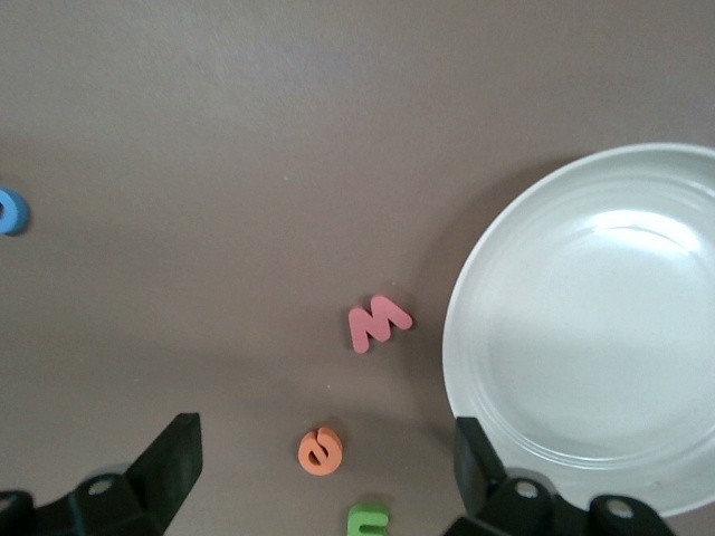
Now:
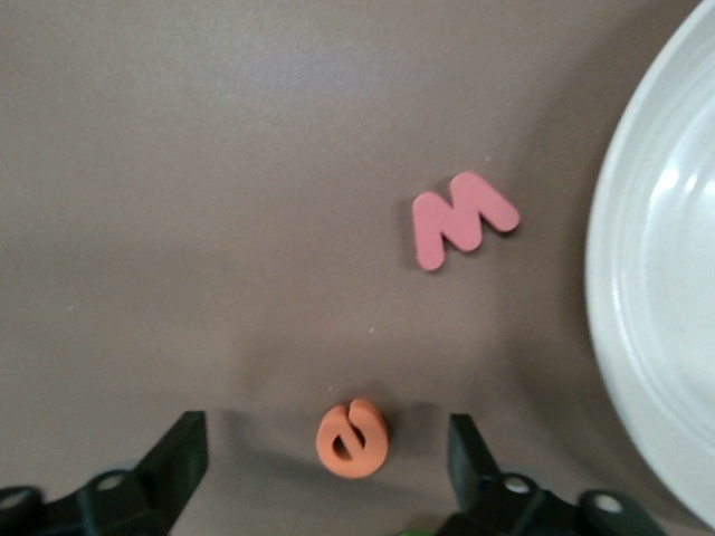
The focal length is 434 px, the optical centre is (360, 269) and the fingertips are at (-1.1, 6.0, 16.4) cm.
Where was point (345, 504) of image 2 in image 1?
[318, 490]
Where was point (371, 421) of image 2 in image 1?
[331, 441]
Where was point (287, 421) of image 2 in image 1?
[279, 442]
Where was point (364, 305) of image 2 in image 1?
[323, 372]
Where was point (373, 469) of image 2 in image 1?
[333, 469]
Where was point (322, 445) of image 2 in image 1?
[301, 456]
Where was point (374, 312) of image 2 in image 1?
[329, 376]
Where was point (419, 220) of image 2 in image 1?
[352, 324]
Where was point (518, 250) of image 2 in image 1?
[414, 338]
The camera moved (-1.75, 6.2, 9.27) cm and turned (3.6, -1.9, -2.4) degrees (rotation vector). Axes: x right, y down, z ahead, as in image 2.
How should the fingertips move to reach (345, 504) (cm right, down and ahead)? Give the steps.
In image 1: (318, 490)
Lens distortion: small
With the camera's turn undone = (318, 490) rotated by (-3.6, 1.9, 2.4) degrees = (321, 523)
Disparity in x = 321 − 345 = -24 px
Pixels from centre = 321 − 360 = -39 px
Depth = (focal length × move right − pixels from centre × move ahead) / disparity = (434 × (-1.75) − (-39) × 9.27) / (-24) = (-759.5 − (-361.53)) / (-24) = -397.97 / (-24) = 16.6 cm
Right of the camera = (x − centre x) × depth / focal length = (345 − 360) × 16.6 / 434 = -0.6 cm
Down from the camera = (y − centre y) × depth / focal length = (504 − 269) × 16.6 / 434 = 9.0 cm
From the fingertips = (right, down, depth) − fingertips = (-0.6, 9.0, 16.6) − (-1.1, 6.0, 16.4) = (0.5, 3.0, 0.2) cm
If I closed now, would that point be between the fingertips? no
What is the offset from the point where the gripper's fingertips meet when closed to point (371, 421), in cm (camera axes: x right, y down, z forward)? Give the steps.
In image 1: (331, 441)
Lens distortion: small
With the camera's turn undone = (331, 441) rotated by (-3.6, 1.9, 2.4) degrees = (337, 472)
Disparity in y = 472 − 421 = 51 px
Pixels from centre = 472 − 269 = 203 px
Depth = (focal length × move down − pixels from centre × move ahead) / disparity = (434 × 6.2 − 203 × 9.27) / 51 = (2690.8 − 1881.81) / 51 = 808.99 / 51 = 15.9 cm
Right of the camera = (x − centre x) × depth / focal length = (371 − 360) × 15.9 / 434 = 0.4 cm
Down from the camera = (y − centre y) × depth / focal length = (421 − 269) × 15.9 / 434 = 5.6 cm
From the fingertips = (right, down, depth) − fingertips = (0.4, 5.6, 15.9) − (-1.1, 6.0, 16.4) = (1.5, -0.4, -0.5) cm
If I closed now, would that point be between the fingertips? yes
